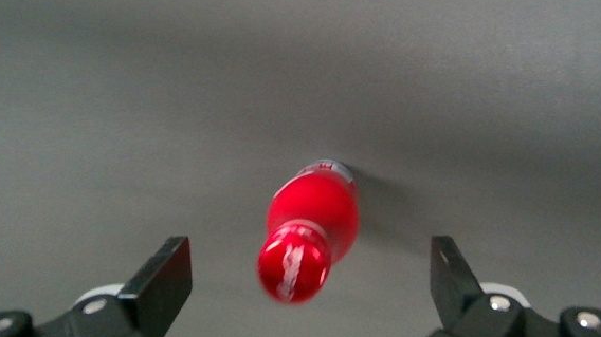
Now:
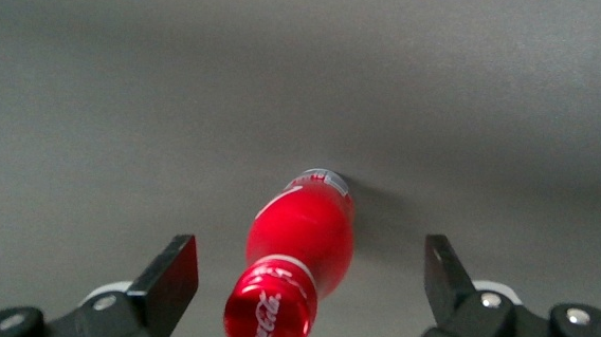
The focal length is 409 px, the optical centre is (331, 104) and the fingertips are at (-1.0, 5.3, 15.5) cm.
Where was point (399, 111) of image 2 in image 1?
[399, 107]
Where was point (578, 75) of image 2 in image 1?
[561, 75]
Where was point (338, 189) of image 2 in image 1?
[344, 176]
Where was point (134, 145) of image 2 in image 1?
[147, 140]
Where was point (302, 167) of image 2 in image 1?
[310, 158]
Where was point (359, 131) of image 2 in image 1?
[362, 125]
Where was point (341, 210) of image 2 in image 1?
[348, 191]
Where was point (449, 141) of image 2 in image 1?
[445, 134]
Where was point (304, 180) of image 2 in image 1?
[313, 167]
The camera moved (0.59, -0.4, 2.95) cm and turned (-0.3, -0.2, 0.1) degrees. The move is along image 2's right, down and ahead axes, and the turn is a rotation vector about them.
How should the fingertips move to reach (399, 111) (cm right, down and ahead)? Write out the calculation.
Same point in image 1: (399, 107)
Lens distortion: small
Corrected for the turn = (399, 107) rotated by (0.3, 0.2, -0.1) degrees = (400, 105)
Disparity in y = 105 - 111 = -6 px, too small to triangulate
Depth by eye ≈ 30.7 cm
Right of the camera = (x - centre x) * depth / focal length = (399 - 331) * 30.7 / 409 = 5.1 cm
Down from the camera = (y - centre y) * depth / focal length = (111 - 104) * 30.7 / 409 = 0.5 cm
Offset = (right, down, depth) - fingertips = (5.1, 0.5, 30.7) - (-1.0, 5.3, 15.5) = (6.1, -4.8, 15.2) cm
Between the fingers? no
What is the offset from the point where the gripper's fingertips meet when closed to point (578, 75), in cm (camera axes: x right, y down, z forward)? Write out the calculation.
Same point in image 1: (561, 75)
Lens distortion: small
Corrected for the turn = (561, 75) rotated by (0.3, 0.2, -0.1) degrees = (563, 72)
Disparity in x = 563 - 578 = -15 px
Pixels from centre = 563 - 331 = 232 px
Depth = (focal length * move right - pixels from centre * move ahead) / disparity = (409 * 0.59 - 232 * 2.95) / (-15) = (241.31 - 684.4) / (-15) = -443.09 / (-15) = 29.5 cm
Right of the camera ≈ 18.0 cm
Down from the camera ≈ -2.1 cm
Offset = (right, down, depth) - fingertips = (18.0, -2.1, 29.5) - (-1.0, 5.3, 15.5) = (19.0, -7.4, 14.0) cm
Between the fingers? no
